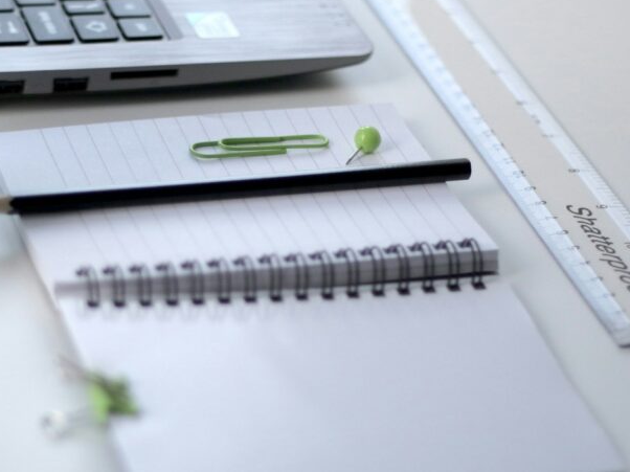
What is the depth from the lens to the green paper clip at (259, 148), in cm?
78.4
